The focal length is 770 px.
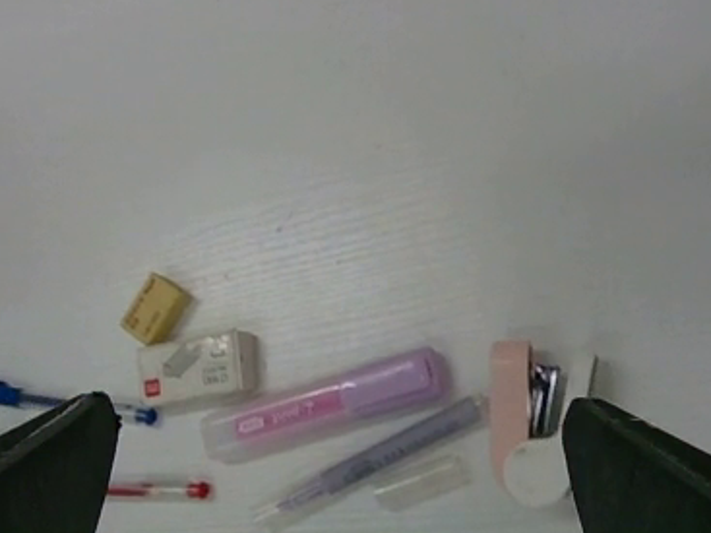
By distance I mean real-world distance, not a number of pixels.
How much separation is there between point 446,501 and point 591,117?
0.588ft

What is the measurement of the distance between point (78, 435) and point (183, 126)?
303 millimetres

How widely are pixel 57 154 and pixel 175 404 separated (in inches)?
6.67

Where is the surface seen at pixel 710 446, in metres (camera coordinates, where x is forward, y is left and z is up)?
(0.297, -0.138, -0.070)

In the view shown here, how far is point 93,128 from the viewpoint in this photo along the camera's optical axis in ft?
1.408

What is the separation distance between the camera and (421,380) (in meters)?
0.323

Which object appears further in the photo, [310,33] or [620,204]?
[310,33]

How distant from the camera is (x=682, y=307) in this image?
1.024 ft

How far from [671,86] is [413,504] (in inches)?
8.34

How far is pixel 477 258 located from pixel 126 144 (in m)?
0.205

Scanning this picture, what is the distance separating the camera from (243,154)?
395 millimetres

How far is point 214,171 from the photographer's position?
39.8 centimetres

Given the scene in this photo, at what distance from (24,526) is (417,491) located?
23.9 centimetres

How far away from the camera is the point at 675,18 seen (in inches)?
13.44

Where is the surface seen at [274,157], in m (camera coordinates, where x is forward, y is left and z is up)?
(0.388, 0.041, 0.054)

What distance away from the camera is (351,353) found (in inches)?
13.84

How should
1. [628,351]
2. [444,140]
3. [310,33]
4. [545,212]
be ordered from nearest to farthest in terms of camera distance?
[628,351], [545,212], [444,140], [310,33]

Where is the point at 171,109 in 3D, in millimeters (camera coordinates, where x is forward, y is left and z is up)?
(416, 100, 85)

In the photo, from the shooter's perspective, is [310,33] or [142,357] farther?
[310,33]

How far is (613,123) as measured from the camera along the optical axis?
0.339m

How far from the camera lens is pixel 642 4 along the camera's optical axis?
347 millimetres

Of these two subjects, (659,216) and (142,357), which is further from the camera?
(142,357)

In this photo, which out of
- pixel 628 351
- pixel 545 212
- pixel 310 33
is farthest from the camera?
pixel 310 33
